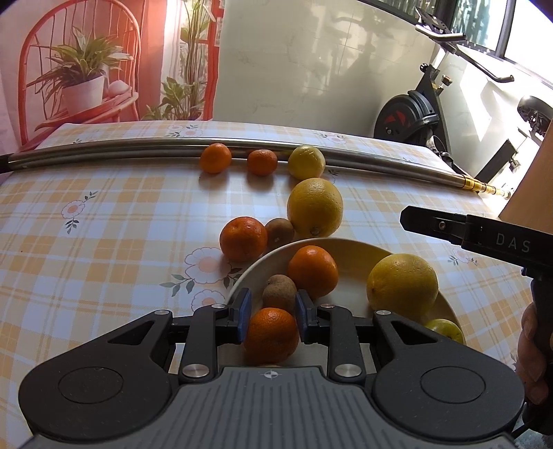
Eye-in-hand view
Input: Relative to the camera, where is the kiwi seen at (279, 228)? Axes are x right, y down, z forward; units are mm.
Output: (7, -4, 223)
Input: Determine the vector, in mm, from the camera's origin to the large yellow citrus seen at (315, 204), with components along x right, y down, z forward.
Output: (38, -25, 220)
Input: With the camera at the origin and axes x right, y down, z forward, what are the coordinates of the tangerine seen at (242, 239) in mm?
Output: (-22, 4, 200)
